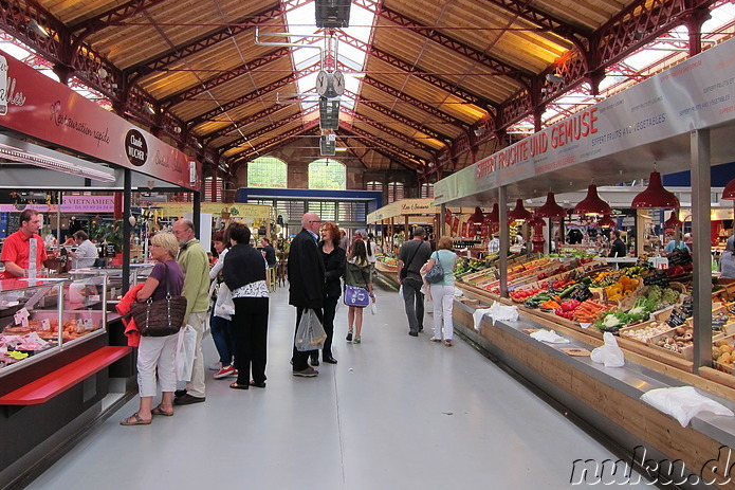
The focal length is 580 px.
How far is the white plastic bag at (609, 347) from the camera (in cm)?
415.2
